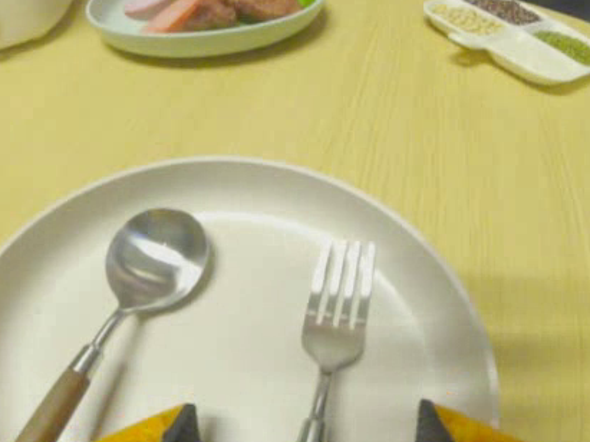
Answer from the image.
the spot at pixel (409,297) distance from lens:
8.2 in
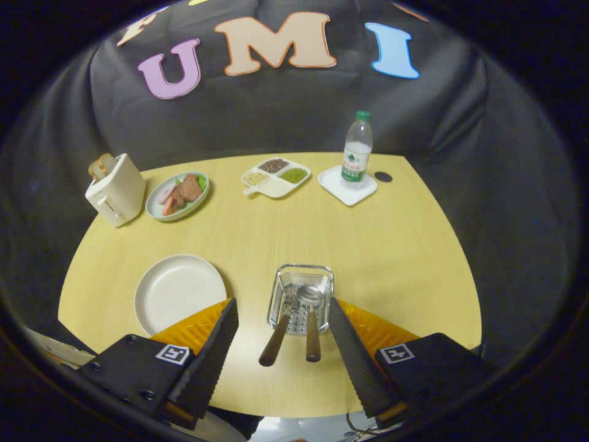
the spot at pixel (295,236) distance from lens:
16.7 in
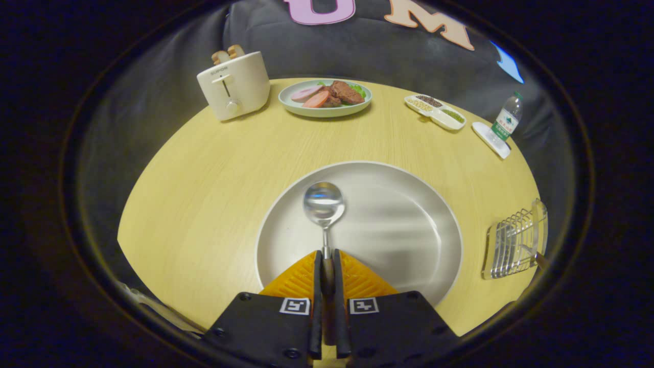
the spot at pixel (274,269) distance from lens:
5.8 in
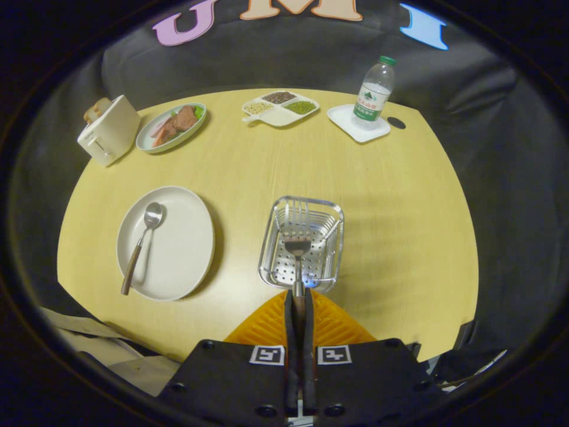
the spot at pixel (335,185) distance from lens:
13.7 in
